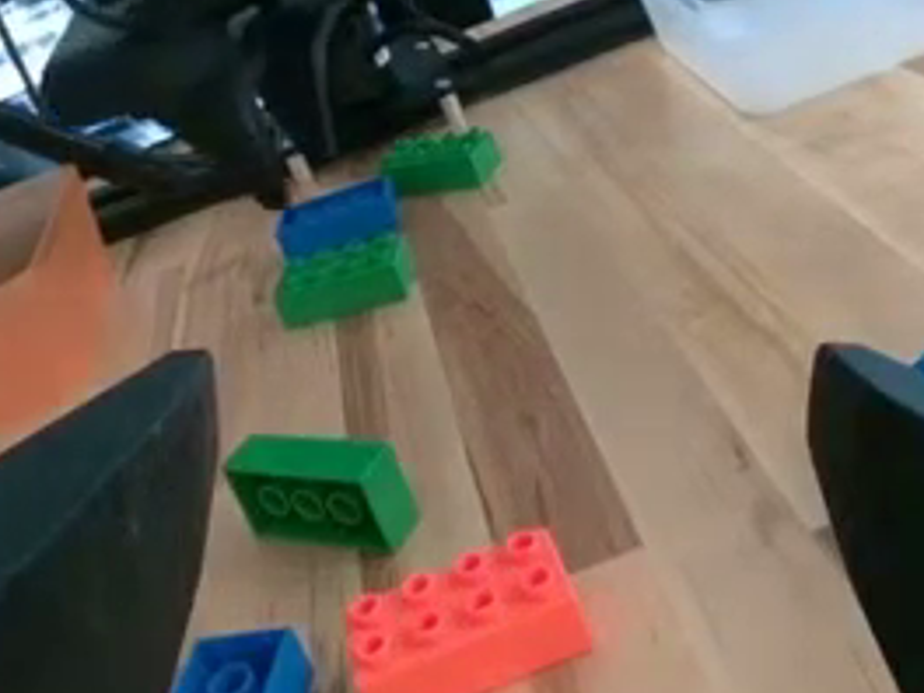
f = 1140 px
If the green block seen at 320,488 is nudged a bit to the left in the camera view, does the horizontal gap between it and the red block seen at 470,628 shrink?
no
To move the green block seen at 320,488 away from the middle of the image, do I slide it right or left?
left
